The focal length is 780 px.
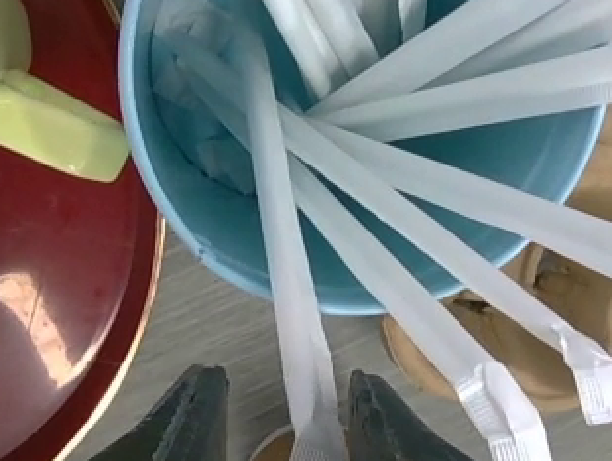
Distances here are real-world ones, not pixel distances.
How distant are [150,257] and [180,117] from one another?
0.178ft

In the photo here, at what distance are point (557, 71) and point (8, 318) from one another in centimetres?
23.5

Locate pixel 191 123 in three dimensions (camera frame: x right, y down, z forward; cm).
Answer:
(-4.2, -3.9, 28.9)

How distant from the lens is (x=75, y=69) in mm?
293

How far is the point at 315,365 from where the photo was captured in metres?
0.144

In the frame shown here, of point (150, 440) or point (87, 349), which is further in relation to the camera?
point (87, 349)

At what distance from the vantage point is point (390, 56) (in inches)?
8.34

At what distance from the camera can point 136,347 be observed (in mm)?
303

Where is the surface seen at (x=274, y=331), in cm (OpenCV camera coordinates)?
(-1.4, 4.5, 33.7)

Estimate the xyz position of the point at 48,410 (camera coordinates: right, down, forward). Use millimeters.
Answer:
(-108, 75, 318)

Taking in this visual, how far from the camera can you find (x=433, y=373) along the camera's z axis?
0.287m

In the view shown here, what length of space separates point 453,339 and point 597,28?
0.233 ft

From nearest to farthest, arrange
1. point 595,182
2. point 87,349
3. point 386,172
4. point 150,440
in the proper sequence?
point 150,440
point 386,172
point 595,182
point 87,349

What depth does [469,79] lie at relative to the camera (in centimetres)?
19.4

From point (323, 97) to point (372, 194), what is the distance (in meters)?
0.050

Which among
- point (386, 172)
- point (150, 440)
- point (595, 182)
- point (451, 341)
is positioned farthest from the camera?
point (595, 182)

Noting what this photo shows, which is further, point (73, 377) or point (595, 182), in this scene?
point (73, 377)

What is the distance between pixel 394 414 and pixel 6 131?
0.457ft

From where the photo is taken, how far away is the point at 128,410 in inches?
13.15

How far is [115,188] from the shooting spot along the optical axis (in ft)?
0.994

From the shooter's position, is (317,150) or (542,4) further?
(317,150)

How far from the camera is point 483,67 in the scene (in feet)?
0.636
